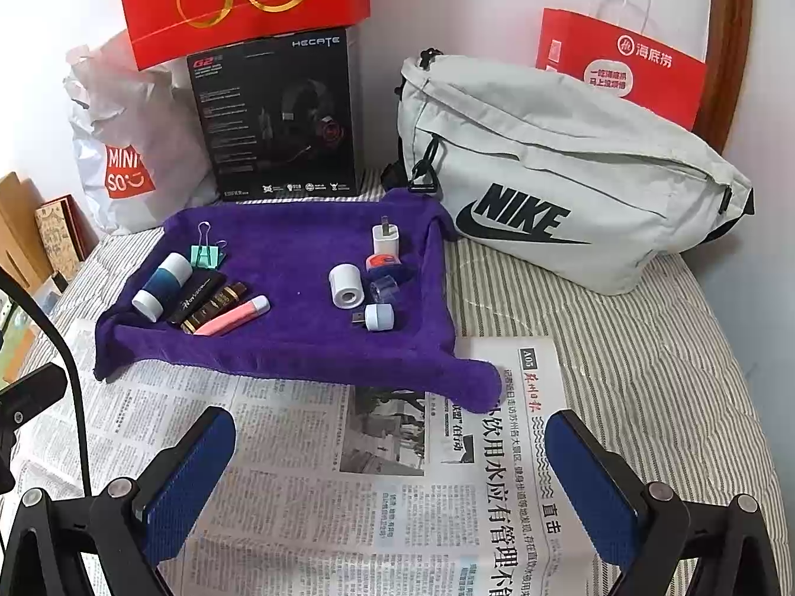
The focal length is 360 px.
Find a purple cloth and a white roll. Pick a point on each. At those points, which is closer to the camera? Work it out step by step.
Purple cloth: pixel (282, 249), depth ≈ 40.2 cm
White roll: pixel (345, 276), depth ≈ 32.9 cm
Depths: 32.9 < 40.2
Closer: white roll
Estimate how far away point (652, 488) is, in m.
0.061
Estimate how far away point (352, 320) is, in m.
0.313
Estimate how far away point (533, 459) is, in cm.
23.7
